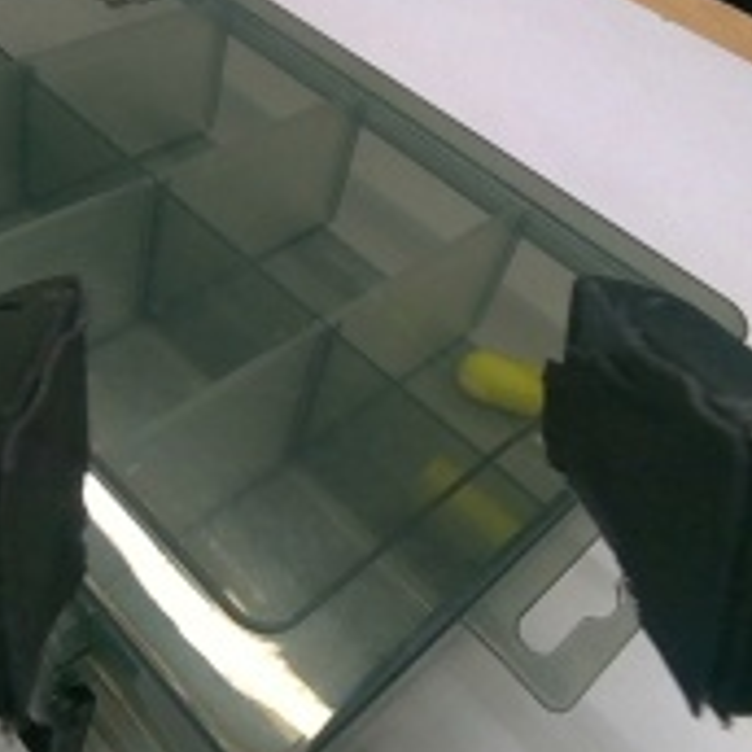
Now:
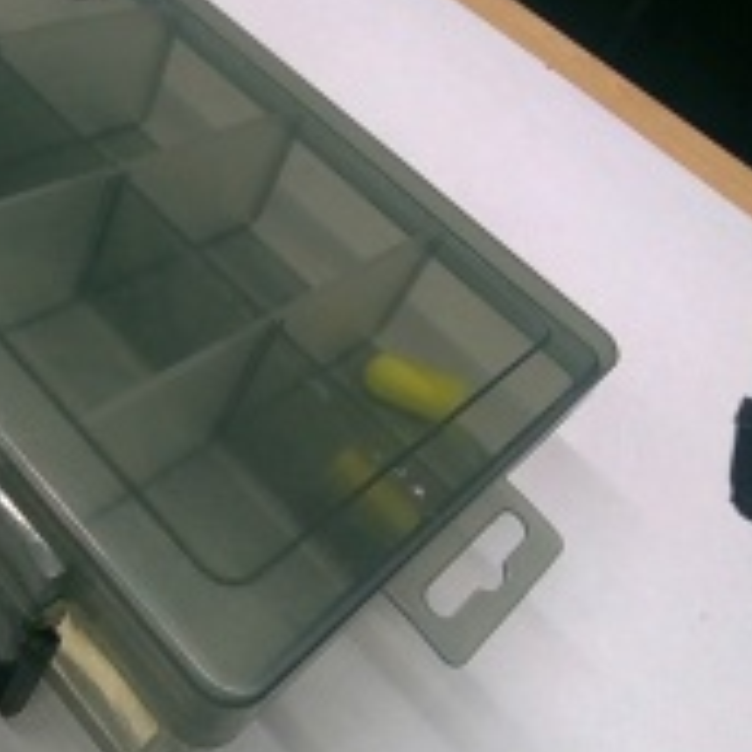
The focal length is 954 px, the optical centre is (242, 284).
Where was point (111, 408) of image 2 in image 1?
[139, 438]
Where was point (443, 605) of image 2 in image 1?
[540, 640]
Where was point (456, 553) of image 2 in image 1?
[556, 576]
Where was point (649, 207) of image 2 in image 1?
out of view
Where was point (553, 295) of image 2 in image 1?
[662, 266]
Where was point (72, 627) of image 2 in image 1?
[106, 684]
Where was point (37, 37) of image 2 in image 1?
[73, 52]
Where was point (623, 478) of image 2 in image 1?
out of view
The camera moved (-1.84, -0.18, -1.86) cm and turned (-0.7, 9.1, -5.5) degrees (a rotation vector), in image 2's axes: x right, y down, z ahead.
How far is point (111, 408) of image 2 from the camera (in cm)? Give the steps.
Match in image 1: (139, 438)
Lens distortion: small
With the camera's turn undone = (139, 438) rotated by (0.7, -9.1, 5.5) degrees = (-32, 412)
Shift in x = -32 − 111 = -143 px
Pixels from centre = -32 − 242 = -274 px
Depth = (focal length × move right − pixels from centre × move ahead) / shift = (954 × (-1.84) − (-274) × (-1.86)) / (-143) = (-1755.36 − 509.64) / (-143) = -2265 / (-143) = 15.8 cm
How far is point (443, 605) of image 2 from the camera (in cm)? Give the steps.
Match in image 1: (540, 640)
Lens distortion: small
With the camera's turn undone = (540, 640) rotated by (0.7, -9.1, 5.5) degrees = (346, 634)
Shift in x = 346 − 443 = -97 px
Pixels from centre = 346 − 242 = 104 px
Depth = (focal length × move right − pixels from centre × move ahead) / shift = (954 × (-1.84) − 104 × (-1.86)) / (-97) = (-1755.36 − (-193.44)) / (-97) = -1561.92 / (-97) = 16.1 cm
